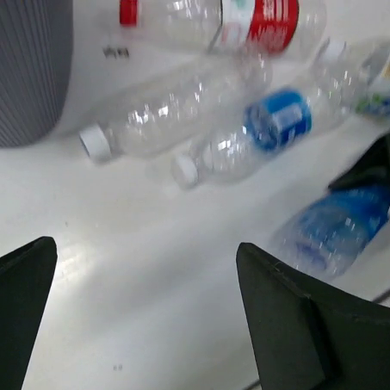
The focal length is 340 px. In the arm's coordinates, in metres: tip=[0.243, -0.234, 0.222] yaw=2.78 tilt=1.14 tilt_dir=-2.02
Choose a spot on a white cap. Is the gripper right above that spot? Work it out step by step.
White cap: at (96, 143)
Spot straight below the gripper: (119, 274)
Gap right in the picture ~ -0.027 m
Gap up in the picture ~ 0.118 m
Picture right, in the arm's axes = (cos(yaw), sin(yaw)) = (cos(2.78), sin(2.78)) = (-0.935, 0.354)
Picture up, in the arm's axes = (-sin(yaw), cos(yaw)) = (-0.354, -0.935)
Move = gap right * picture right + gap up * picture up = -0.027 * (-0.935, 0.354) + 0.118 * (-0.354, -0.935) = (-0.017, -0.120) m
Target = tip + move = (0.243, -0.234) + (-0.017, -0.120) = (0.226, -0.354) m
Length of the move = sqrt((-0.017)**2 + (-0.120)**2) = 0.121 m
Lined up (within 0.02 m)? 0.121 >= 0.02, so no
